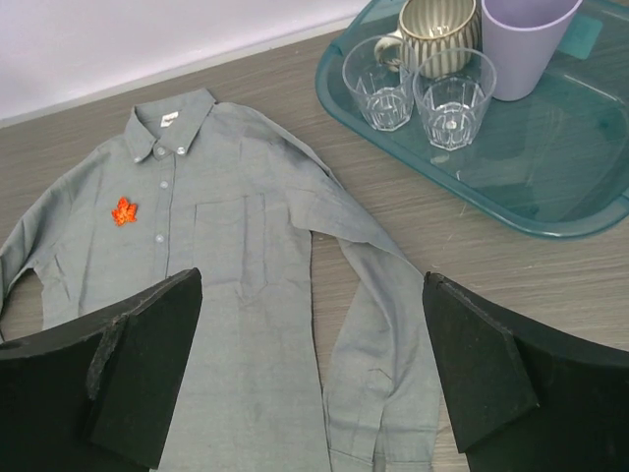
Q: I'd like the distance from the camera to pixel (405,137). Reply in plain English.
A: 0.499 metres, roughly.
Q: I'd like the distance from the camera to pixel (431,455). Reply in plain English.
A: 0.380 metres, roughly.
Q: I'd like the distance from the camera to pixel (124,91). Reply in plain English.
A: 0.690 metres, roughly.
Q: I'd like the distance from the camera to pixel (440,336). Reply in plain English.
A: 0.129 metres, roughly.
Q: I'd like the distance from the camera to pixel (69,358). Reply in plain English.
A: 0.072 metres, roughly.
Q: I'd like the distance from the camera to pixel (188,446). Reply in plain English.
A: 0.460 metres, roughly.
